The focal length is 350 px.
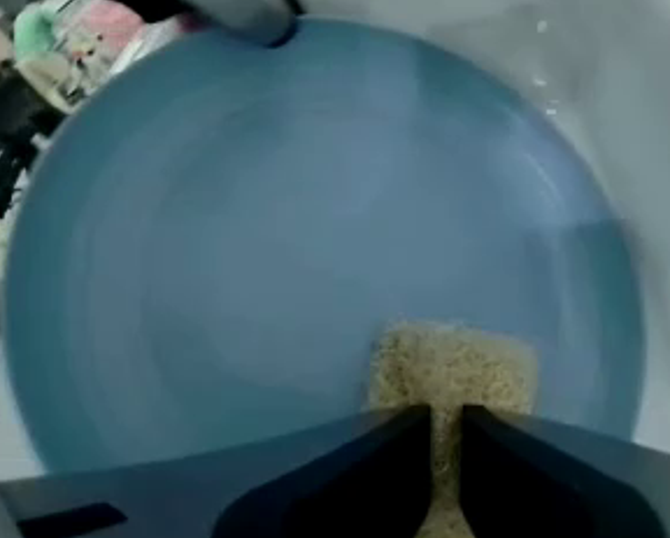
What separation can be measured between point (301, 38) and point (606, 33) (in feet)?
0.482

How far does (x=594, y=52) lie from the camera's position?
0.122m

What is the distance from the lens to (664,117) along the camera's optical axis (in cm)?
9.1

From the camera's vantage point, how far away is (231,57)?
0.504ft

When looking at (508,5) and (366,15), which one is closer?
(508,5)

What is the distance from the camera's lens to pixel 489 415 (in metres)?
0.095

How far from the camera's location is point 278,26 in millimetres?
138

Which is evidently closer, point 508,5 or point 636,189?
point 636,189

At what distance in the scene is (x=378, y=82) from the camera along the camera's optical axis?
0.149 m

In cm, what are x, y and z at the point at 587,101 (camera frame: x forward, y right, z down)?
(14.0, 12.9, -9.0)

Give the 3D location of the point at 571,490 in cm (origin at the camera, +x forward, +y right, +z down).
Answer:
(5.1, 4.1, 4.4)

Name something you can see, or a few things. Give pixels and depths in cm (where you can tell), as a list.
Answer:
- plate (284,236)
- sponge (450,371): 11.6 cm

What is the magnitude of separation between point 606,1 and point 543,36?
0.046m

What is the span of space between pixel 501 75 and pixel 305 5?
12.2 centimetres

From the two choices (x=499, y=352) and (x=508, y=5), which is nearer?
(x=499, y=352)

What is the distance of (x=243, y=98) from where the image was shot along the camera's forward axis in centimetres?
15.7

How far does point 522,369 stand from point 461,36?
17.9 cm

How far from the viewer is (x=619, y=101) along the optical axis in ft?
0.381
